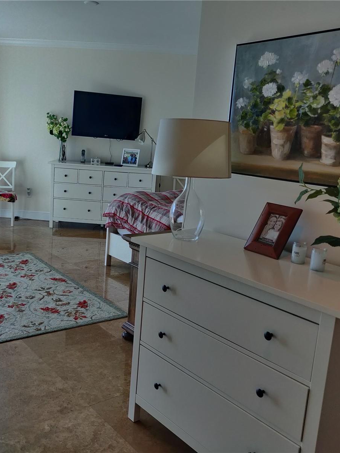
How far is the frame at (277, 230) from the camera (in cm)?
191.5
